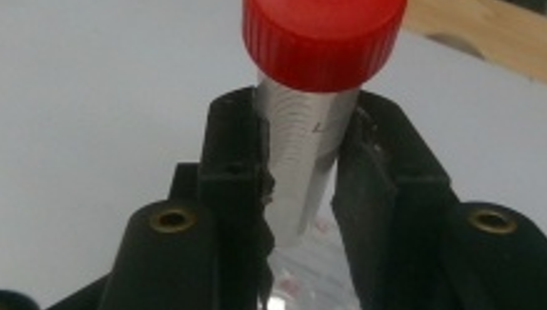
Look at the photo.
The camera sees the red cap seen at column 323, row 6 at a depth of 5.4 cm.
The camera sees the surface at column 153, row 161 at a depth of 27.9 cm.
The camera sees the surface at column 143, row 241 at a depth of 6.7 cm.
The camera sees the surface at column 338, row 136 at a depth of 8.7 cm.
